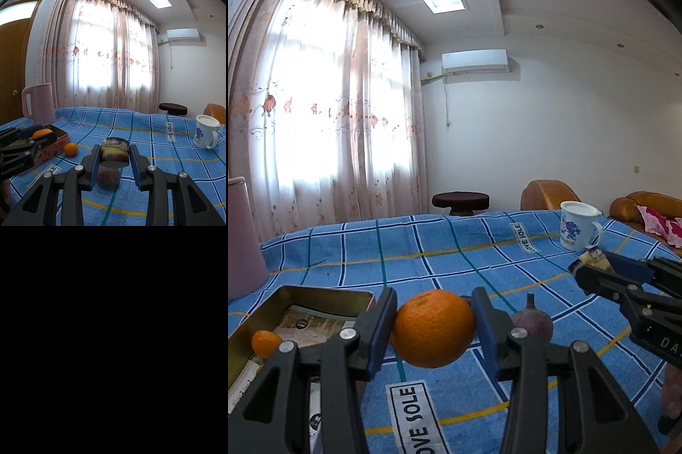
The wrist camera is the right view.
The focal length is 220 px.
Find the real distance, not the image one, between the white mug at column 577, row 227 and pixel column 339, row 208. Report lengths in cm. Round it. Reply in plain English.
Taking depth into account, the white mug at column 577, row 227 and pixel column 339, row 208 are 138 cm apart.
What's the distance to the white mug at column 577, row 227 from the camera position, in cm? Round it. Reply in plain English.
From where the picture was taken, the white mug at column 577, row 227 is about 42 cm away.
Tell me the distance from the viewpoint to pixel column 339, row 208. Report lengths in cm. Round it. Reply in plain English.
Along the camera's viewing axis, pixel column 339, row 208 is 130 cm out.
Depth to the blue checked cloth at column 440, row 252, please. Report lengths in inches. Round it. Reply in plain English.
The blue checked cloth at column 440, row 252 appears at a camera distance of 17 in.
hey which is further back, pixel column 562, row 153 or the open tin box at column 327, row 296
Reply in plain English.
As for pixel column 562, row 153 and the open tin box at column 327, row 296, the farther away is pixel column 562, row 153.
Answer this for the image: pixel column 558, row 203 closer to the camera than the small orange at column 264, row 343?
no
